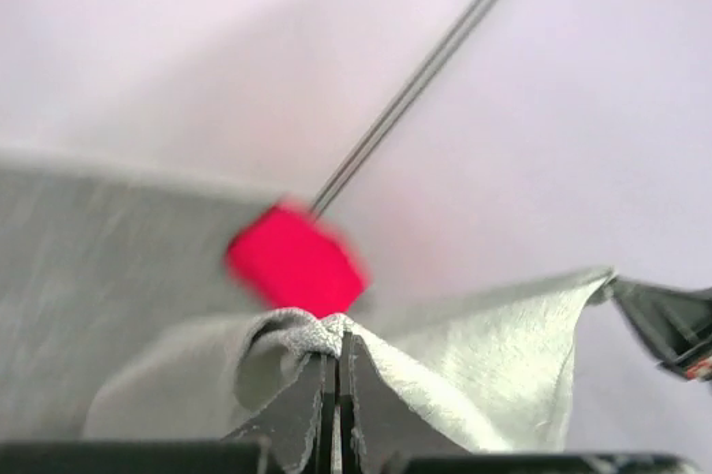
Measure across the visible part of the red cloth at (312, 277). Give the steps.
Physical span ≈ 22.7 cm
Edge pixels: (250, 226), (348, 307)
Apparent span = sqrt((348 - 250)^2 + (307 - 226)^2) = 127 px
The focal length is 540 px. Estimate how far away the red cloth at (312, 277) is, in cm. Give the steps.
Distance = focal length * physical span / apparent span = 540 * 22.7 / 127 = 96.5 cm
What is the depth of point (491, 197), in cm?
96.5
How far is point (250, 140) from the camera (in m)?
0.97
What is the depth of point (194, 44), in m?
0.76
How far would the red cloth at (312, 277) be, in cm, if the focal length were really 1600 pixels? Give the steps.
Distance = focal length * physical span / apparent span = 1600 * 22.7 / 127 = 286.0 cm
